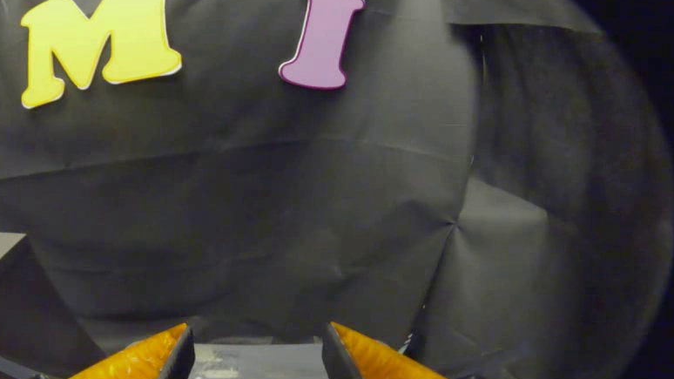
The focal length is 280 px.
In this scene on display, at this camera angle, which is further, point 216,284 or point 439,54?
point 216,284

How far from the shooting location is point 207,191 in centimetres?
53.5

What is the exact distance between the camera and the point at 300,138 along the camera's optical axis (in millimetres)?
558

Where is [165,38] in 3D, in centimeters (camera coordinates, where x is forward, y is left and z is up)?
(35.2, 26.8, 32.0)

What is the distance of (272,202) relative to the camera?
610 mm

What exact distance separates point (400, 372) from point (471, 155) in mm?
578

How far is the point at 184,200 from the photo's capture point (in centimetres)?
52.3

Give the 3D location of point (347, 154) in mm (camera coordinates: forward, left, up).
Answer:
(592, -23, 84)

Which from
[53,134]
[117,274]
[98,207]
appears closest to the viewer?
[53,134]

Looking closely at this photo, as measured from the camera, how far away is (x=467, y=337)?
0.534 m

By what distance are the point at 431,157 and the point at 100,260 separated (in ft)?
2.754

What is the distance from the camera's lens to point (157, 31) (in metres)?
0.339

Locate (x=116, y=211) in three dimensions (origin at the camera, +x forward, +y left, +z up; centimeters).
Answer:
(46.4, 46.6, -4.1)

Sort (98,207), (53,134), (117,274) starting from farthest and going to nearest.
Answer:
(117,274), (98,207), (53,134)

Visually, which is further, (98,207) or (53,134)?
(98,207)

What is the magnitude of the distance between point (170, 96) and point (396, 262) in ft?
2.122

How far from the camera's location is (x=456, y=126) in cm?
55.0

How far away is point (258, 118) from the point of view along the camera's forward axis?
506mm

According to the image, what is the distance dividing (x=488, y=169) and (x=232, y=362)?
2.020 feet

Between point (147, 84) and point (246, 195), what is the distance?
1.102ft

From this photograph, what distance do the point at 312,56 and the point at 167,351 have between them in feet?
1.783

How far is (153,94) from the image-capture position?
400mm
